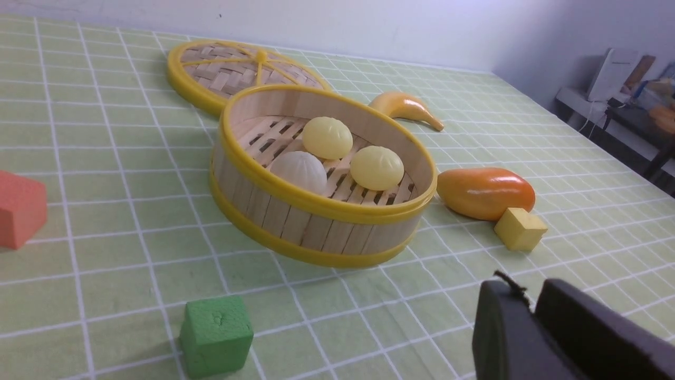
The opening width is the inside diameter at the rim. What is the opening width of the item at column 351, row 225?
208 mm
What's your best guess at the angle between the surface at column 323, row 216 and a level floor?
90 degrees
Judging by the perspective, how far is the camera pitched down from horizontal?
31 degrees
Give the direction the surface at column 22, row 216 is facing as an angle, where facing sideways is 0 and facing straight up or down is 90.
3 degrees
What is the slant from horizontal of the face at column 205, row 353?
89 degrees
